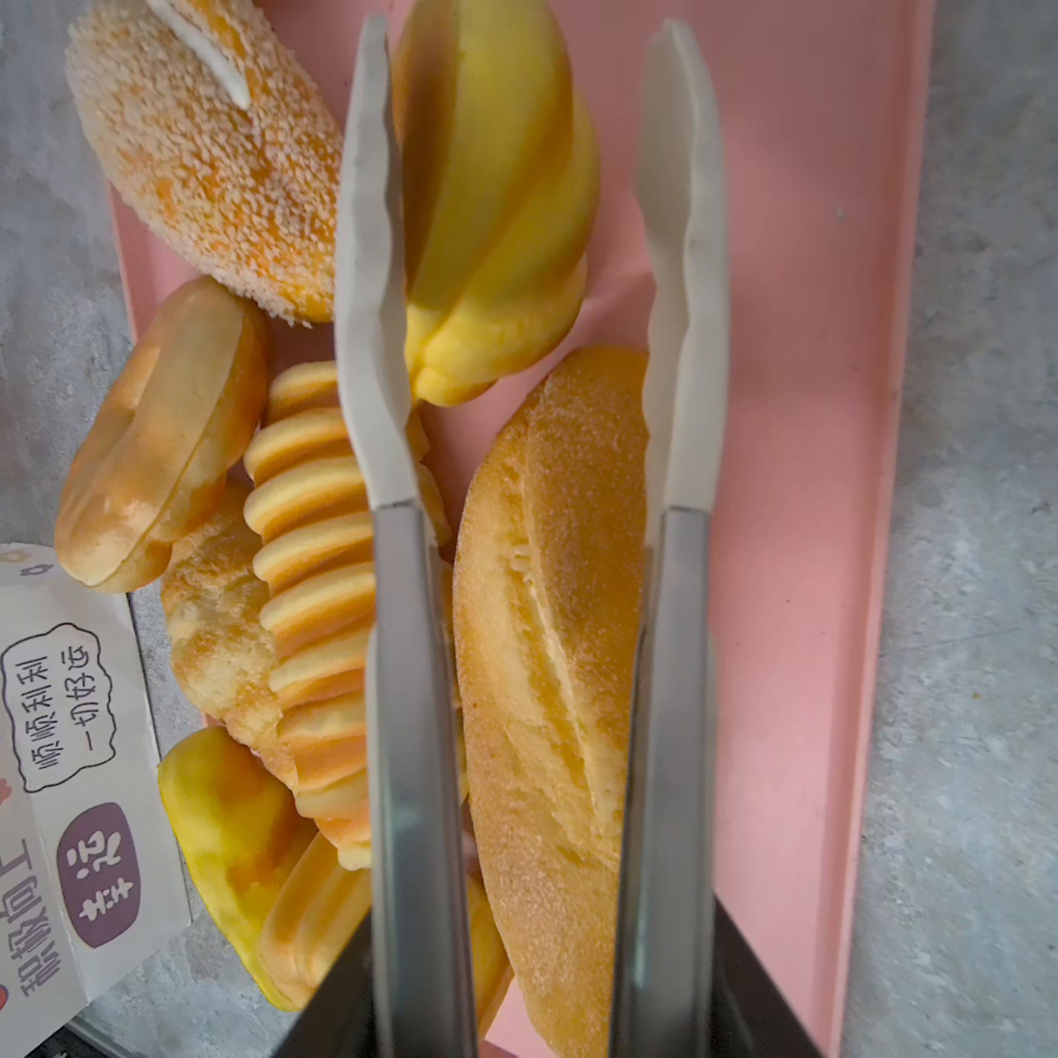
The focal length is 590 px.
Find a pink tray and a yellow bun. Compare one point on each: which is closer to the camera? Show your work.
Pink tray: at (816, 68), depth ≈ 13.1 cm
Yellow bun: at (164, 443), depth ≈ 16.6 cm
Comparison: 13.1 < 16.6
Closer: pink tray
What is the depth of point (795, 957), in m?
0.181
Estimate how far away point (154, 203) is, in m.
0.164
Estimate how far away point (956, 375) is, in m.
0.135
